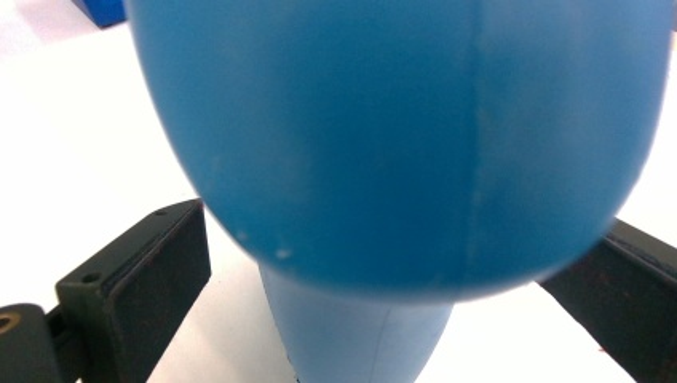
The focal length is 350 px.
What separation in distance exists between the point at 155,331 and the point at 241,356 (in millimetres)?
97

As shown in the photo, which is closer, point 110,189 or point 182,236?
point 182,236

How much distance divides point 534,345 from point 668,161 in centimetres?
17.1

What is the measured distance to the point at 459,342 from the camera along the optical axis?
0.159 m

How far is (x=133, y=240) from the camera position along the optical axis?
71 millimetres

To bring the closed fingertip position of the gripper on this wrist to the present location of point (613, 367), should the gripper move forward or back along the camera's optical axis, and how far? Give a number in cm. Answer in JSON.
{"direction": "forward", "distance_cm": 4.2}

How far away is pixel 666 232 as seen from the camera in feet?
0.642

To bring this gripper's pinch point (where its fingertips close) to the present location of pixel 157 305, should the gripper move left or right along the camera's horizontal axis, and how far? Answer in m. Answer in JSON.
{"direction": "left", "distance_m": 0.045}

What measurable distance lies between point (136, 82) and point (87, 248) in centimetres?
14.1

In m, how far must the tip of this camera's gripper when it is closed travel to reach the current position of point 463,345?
0.093

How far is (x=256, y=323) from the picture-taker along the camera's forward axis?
163mm

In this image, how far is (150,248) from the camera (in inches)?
2.73

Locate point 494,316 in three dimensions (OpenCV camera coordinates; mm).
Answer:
(75, 61, 166)

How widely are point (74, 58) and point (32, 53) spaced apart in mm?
37

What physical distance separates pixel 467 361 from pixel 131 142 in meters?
0.234

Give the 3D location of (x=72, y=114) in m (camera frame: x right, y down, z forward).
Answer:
(-0.187, -0.054, 0.243)

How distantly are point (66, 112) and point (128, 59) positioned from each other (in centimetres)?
6.6

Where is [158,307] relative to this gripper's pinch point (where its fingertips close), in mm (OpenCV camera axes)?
(-45, 17, -42)

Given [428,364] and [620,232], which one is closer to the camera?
[620,232]

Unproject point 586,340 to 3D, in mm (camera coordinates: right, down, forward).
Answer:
(116, 70, 161)

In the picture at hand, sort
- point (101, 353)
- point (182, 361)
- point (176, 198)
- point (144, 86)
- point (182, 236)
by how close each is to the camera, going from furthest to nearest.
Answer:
point (144, 86)
point (176, 198)
point (182, 361)
point (182, 236)
point (101, 353)

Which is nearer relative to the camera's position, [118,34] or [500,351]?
[500,351]

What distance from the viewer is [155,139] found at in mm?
230

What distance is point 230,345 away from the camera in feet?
0.517

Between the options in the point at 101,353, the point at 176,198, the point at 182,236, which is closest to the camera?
the point at 101,353

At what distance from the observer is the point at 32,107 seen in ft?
0.810

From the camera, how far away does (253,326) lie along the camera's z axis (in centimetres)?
16.2
